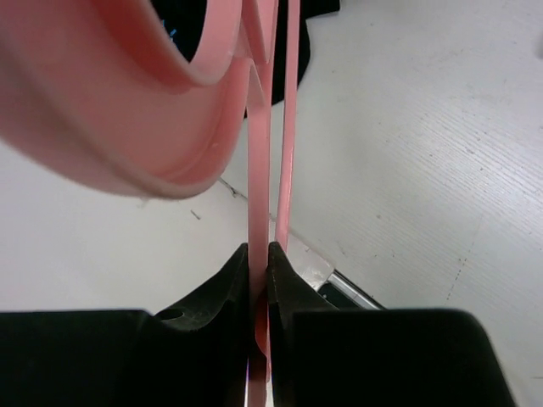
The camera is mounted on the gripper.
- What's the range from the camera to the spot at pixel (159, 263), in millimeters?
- approx. 434 mm
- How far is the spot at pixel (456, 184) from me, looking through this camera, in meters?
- approx. 0.337 m
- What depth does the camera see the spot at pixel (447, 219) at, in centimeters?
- approx. 33.9 cm
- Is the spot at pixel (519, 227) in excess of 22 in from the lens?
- no
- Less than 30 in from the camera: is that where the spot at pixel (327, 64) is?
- yes
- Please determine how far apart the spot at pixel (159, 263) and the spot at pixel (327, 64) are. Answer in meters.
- approx. 0.319 m
